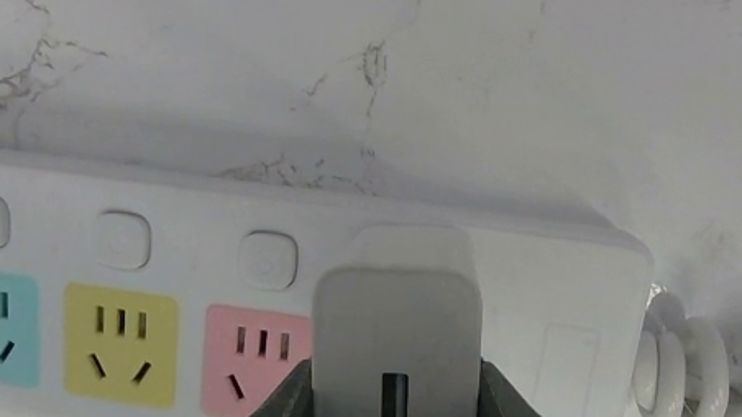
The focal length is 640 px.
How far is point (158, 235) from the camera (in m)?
0.173
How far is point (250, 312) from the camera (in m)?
0.176
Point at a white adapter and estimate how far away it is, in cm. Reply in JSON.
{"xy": [396, 311], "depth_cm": 11.9}
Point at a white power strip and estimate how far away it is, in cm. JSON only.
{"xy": [563, 286], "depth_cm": 17.3}
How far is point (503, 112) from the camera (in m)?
0.190
